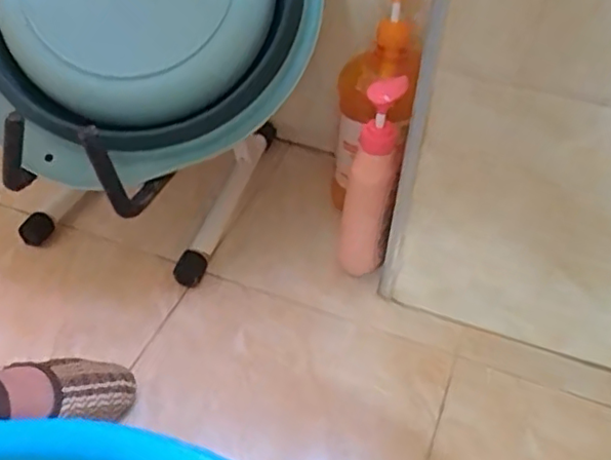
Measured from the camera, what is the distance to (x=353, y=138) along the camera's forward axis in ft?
2.416

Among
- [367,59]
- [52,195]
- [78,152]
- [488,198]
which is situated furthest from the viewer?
[52,195]

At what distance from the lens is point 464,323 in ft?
2.261

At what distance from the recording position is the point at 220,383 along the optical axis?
0.635 metres

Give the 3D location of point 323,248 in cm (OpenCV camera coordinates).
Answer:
(2.1, 2.3, 77.1)

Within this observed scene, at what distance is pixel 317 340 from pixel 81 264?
293 millimetres

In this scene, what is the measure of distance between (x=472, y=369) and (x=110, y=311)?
383 millimetres

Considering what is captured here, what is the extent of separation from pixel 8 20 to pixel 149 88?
15.2 centimetres

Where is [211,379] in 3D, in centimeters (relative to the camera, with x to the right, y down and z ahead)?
(-9.2, 14.7, 63.8)

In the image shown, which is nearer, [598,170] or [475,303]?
[598,170]

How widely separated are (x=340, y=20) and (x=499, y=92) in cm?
31.1

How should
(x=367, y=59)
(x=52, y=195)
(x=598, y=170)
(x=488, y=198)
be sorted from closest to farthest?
(x=598, y=170)
(x=488, y=198)
(x=367, y=59)
(x=52, y=195)

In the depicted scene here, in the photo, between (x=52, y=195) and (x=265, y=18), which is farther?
(x=52, y=195)

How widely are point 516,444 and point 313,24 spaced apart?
1.458 feet

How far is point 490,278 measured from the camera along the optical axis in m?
0.651

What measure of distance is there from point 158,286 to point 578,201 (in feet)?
1.444

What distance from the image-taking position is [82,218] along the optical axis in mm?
806

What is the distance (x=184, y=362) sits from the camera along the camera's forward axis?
2.133 feet

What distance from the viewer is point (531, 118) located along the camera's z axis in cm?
52.9

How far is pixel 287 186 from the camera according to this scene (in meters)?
0.878

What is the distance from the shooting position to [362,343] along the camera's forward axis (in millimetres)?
667

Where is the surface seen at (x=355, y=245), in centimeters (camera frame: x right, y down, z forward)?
(5.5, 1.8, 71.8)

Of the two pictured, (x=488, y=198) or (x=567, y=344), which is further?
(x=567, y=344)
